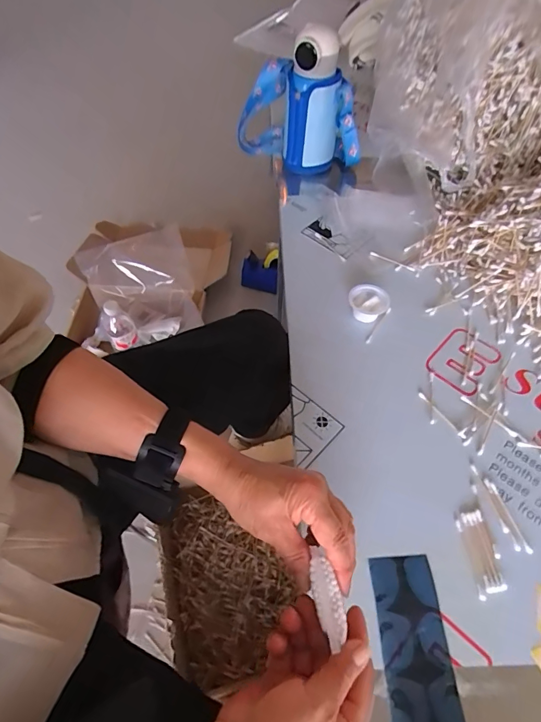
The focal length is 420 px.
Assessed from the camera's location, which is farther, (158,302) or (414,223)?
(158,302)

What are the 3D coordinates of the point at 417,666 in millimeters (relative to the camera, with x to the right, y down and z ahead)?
(129, 268, 365)

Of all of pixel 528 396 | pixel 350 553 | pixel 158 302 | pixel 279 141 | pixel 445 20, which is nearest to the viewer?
pixel 350 553

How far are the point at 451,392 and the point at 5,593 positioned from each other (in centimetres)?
47.6

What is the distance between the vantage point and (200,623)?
28.26 inches

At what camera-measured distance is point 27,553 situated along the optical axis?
0.903ft

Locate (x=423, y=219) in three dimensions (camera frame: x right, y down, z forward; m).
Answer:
(0.246, -0.226, 0.667)

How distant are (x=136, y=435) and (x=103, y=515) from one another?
0.352ft

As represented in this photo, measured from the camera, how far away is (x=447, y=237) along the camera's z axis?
63.9 cm

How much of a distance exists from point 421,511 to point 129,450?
30.7 cm

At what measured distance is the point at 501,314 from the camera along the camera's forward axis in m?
0.579

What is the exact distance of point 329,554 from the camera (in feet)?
1.048

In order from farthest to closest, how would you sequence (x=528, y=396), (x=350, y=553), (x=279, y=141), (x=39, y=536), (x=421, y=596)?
(x=279, y=141) → (x=528, y=396) → (x=421, y=596) → (x=350, y=553) → (x=39, y=536)

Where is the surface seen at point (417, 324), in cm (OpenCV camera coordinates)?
(20.4, -5.1, 57.8)

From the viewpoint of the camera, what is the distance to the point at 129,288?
1.112m

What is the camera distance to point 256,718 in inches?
9.95

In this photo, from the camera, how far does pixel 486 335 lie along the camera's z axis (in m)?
0.569

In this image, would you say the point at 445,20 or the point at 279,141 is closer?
the point at 445,20

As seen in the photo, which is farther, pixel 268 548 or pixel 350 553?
pixel 268 548

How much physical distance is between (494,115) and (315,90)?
0.283 meters

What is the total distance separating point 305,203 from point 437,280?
26.4cm

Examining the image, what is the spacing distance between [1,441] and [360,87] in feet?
3.776

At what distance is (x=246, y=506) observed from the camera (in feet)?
1.081
